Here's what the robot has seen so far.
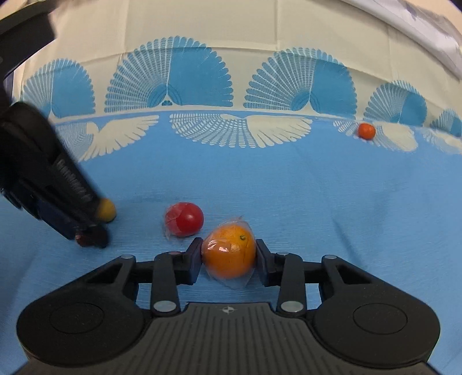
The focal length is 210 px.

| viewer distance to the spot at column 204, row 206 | 21 centimeters |
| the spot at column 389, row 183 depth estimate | 23 centimeters |
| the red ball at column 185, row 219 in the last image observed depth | 17 centimeters |
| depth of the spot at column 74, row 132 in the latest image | 38 centimeters |
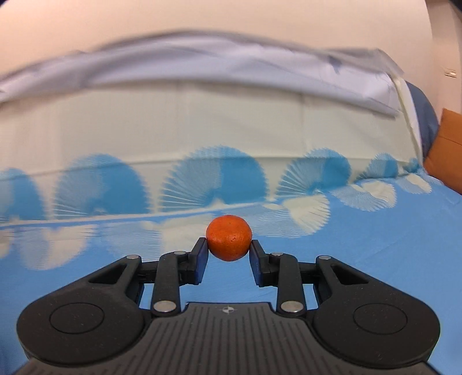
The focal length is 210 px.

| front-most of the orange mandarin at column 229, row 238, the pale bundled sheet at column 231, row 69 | the orange mandarin |
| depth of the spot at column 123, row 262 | 8 centimeters |
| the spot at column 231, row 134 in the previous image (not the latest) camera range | 34 centimeters |
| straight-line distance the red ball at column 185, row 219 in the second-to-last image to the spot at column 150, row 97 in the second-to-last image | 34 centimeters |
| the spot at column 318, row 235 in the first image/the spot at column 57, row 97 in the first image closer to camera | the spot at column 318, row 235 in the first image |
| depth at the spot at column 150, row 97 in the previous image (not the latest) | 40 centimeters |
